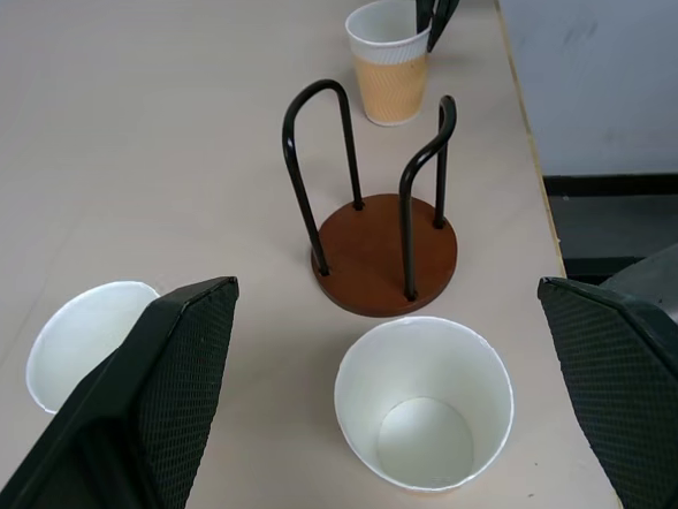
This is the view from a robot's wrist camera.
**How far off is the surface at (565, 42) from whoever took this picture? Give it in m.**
0.816 m

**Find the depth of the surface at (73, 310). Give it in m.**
0.248 m

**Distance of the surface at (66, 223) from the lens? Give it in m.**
0.400 m

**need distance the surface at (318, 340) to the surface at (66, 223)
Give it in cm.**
26.4 cm

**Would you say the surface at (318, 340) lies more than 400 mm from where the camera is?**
nope

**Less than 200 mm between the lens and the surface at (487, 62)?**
nope

